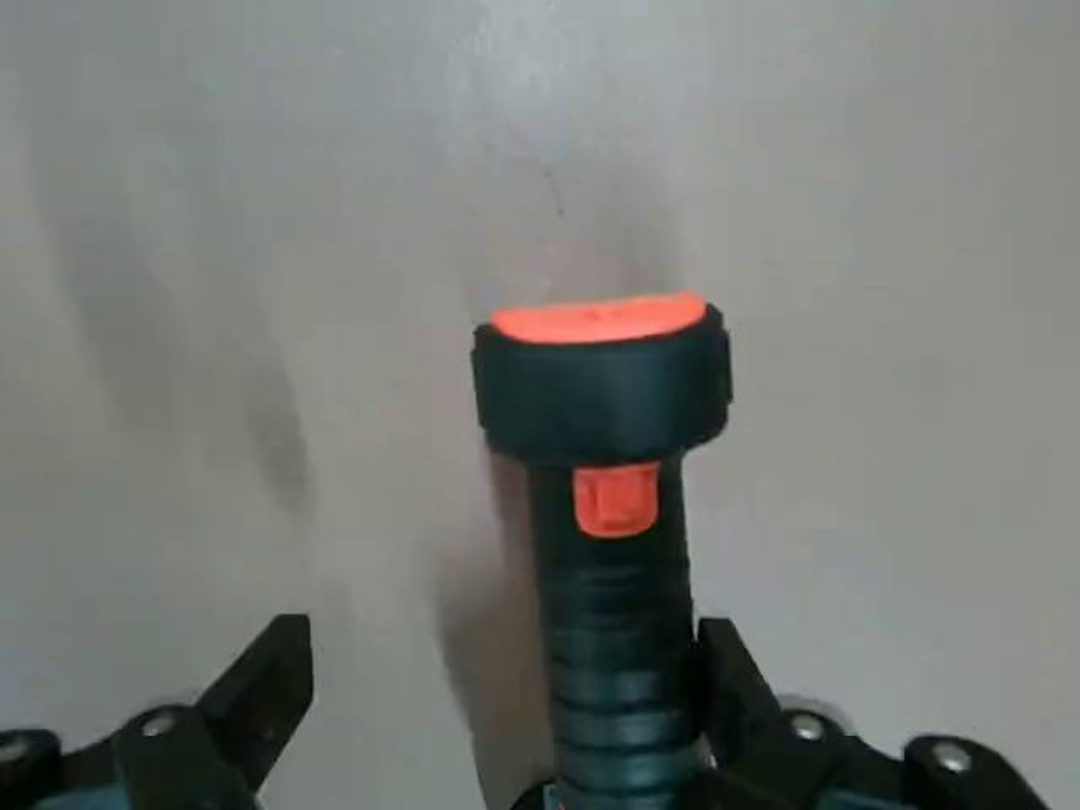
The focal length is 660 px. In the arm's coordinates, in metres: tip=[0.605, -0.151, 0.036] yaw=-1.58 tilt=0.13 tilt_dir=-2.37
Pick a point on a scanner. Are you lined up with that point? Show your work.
Scanner: at (599, 397)
Spot straight below the gripper: (505, 562)
Gap right in the picture ≈ 0.016 m
Gap up in the picture ≈ 0.061 m
Picture right, in the arm's axes = (cos(yaw), sin(yaw)) = (cos(-1.58), sin(-1.58)) = (-0.009, -1.000)
Picture up, in the arm's axes = (-sin(yaw), cos(yaw)) = (1.000, -0.009)
Move = gap right × picture right + gap up × picture up = 0.016 × (-0.009, -1.000) + 0.061 × (1.000, -0.009) = (0.061, -0.017) m
New position = tip + move = (0.605, -0.151) + (0.061, -0.017) = (0.666, -0.168) m
Length of the move = √(0.061² + (-0.017)²) = 0.063 m
Lined up (within 0.02 m)? 0.063 ≥ 0.02, so no
